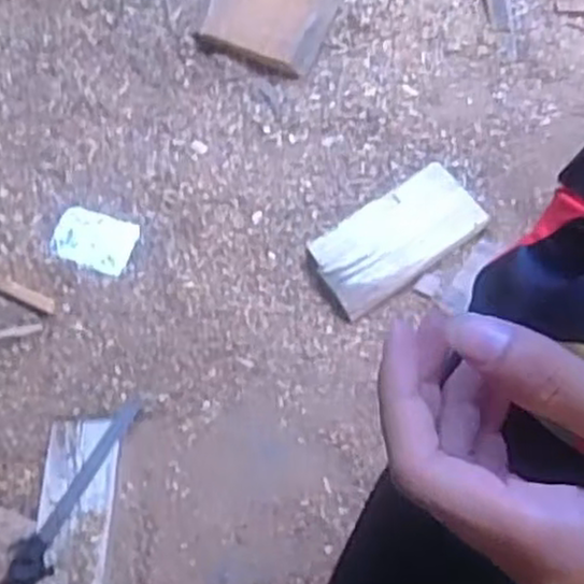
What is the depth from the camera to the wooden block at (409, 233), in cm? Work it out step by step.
Edges: (327, 297), (473, 196)
Physical size parallel to the image plane ≈ 25.8 cm
Size in pixels = √((473 − 327)² + (297 − 196)²) = 178 px
Focal length ≈ 810 px
Distance from the camera = focal length × physical size ÷ size in pixels = 810 × 25.8 ÷ 178 = 117.4 cm
